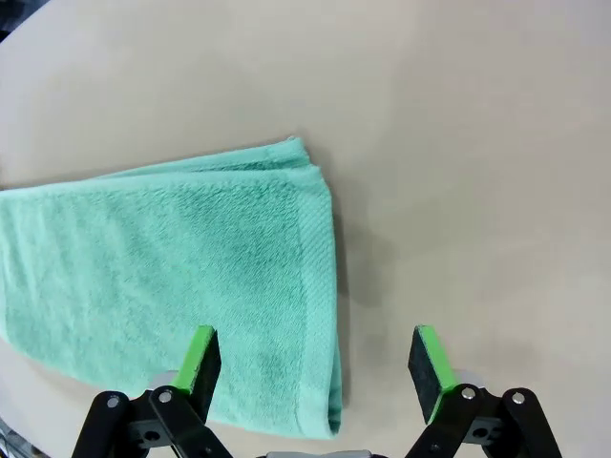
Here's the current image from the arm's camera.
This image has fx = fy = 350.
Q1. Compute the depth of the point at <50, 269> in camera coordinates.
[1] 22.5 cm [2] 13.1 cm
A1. 1

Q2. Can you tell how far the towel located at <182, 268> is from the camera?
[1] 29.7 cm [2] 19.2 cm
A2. 2

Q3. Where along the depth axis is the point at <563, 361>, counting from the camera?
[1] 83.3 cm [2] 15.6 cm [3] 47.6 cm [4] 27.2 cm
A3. 2

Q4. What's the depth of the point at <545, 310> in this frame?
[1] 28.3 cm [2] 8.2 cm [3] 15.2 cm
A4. 3

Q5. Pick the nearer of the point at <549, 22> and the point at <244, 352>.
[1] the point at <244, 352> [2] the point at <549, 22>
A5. 2

